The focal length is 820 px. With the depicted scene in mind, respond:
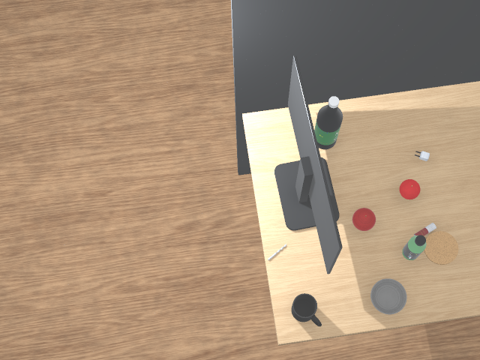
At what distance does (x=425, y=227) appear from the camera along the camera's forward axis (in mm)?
2509

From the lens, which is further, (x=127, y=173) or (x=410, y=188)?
(x=127, y=173)

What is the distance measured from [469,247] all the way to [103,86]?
1.897m

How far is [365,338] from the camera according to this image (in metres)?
3.349

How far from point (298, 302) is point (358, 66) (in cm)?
80.0

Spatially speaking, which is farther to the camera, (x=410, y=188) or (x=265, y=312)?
(x=265, y=312)

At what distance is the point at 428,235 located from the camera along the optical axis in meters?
2.514

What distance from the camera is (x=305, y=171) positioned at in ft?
7.519

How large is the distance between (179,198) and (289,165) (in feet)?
3.459

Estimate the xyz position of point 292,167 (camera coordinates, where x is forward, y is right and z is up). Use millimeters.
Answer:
(2581, 167, 39)

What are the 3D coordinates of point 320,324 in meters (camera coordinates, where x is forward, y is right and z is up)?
(2.379, 0.235, -0.421)

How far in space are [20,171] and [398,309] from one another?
74.46 inches

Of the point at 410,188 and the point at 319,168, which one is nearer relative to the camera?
the point at 319,168

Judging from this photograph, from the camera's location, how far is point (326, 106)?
7.924ft

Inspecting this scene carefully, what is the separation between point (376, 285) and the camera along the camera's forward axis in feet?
8.049

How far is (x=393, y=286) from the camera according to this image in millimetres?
2463

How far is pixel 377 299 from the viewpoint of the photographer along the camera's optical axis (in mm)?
2455
